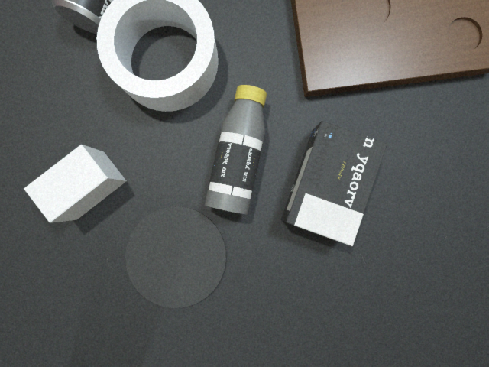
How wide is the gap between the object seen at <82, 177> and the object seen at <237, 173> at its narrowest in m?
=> 0.09
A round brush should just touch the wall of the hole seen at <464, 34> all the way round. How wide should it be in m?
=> 0.04
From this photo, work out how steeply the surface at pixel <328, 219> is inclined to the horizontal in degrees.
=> 0
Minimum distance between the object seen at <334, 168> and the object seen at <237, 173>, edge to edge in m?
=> 0.03
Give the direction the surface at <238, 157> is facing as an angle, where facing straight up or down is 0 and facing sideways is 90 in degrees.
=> 6
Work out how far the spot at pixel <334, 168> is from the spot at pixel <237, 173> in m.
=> 0.09
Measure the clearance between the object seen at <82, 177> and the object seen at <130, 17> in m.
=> 0.06
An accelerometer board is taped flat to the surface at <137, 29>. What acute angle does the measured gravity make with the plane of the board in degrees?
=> 0
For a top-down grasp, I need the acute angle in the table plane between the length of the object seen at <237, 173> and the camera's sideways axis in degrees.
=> 78
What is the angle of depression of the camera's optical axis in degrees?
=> 87
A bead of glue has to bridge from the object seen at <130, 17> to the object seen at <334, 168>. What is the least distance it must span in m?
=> 0.11
